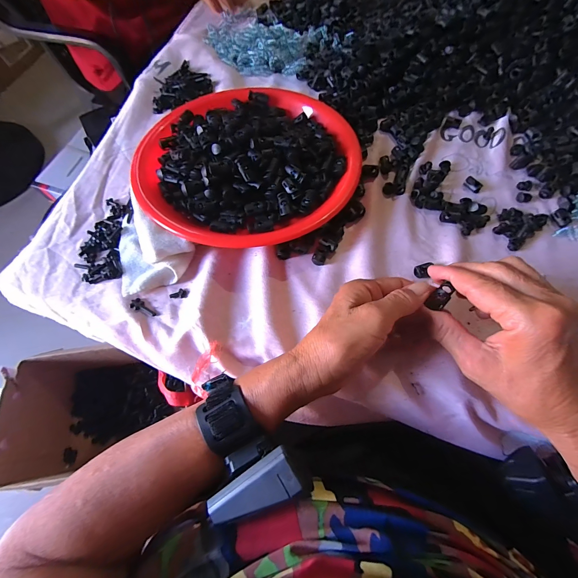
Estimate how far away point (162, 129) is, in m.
0.321
